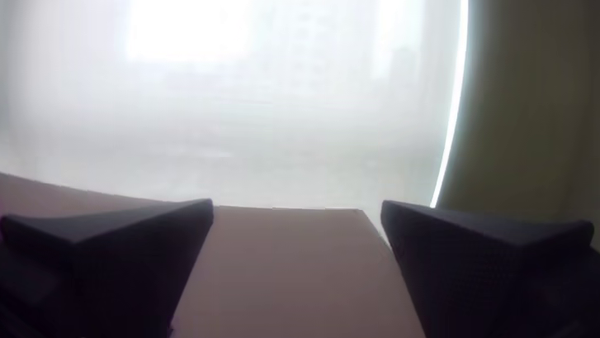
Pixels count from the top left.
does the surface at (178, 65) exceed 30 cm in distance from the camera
yep
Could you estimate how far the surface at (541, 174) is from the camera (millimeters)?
464 mm
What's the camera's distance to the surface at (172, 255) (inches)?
3.1 in
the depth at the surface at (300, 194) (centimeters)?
73.0 cm
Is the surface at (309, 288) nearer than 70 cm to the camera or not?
yep
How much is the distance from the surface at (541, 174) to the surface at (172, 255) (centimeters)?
69.6 cm
